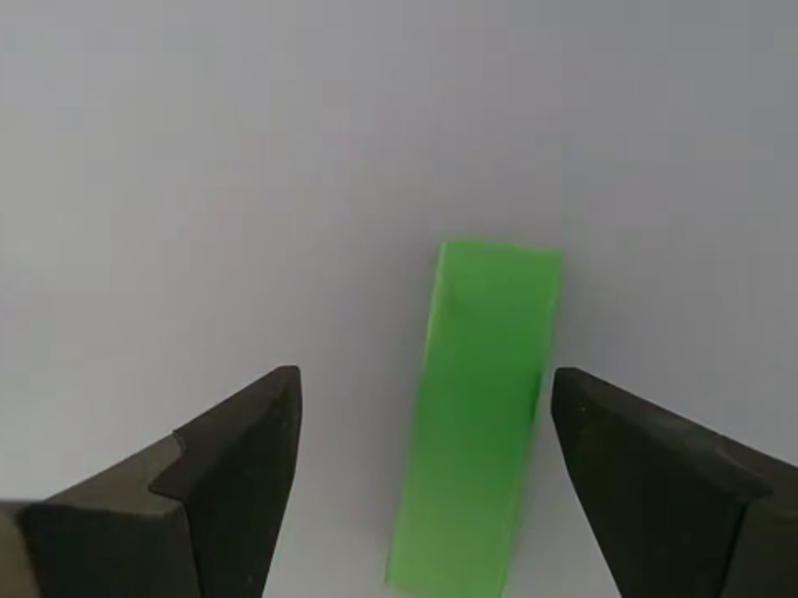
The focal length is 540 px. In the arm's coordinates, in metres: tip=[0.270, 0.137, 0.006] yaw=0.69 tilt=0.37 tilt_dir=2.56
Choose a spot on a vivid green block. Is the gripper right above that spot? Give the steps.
Vivid green block: pixel (476, 407)
Where the gripper would land: (430, 398)
Error right in the image ~ 0.009 m
Error up in the image ~ -0.001 m
Image right, in the arm's axes = (cos(yaw), sin(yaw)) = (cos(0.69), sin(0.69)) = (0.771, 0.637)
Image up, in the arm's axes = (-sin(yaw), cos(yaw)) = (-0.637, 0.771)
Move = error right * image right + error up * image up = 0.009 * (0.771, 0.637) + (-0.001) * (-0.637, 0.771) = (0.008, 0.005) m
Goal = tip + move = (0.270, 0.137) + (0.008, 0.005) = (0.278, 0.142) m
Length of the move = sqrt(0.008**2 + 0.005**2) = 0.009 m
Lined up (within 0.02 m)? 0.009 < 0.02, so yes
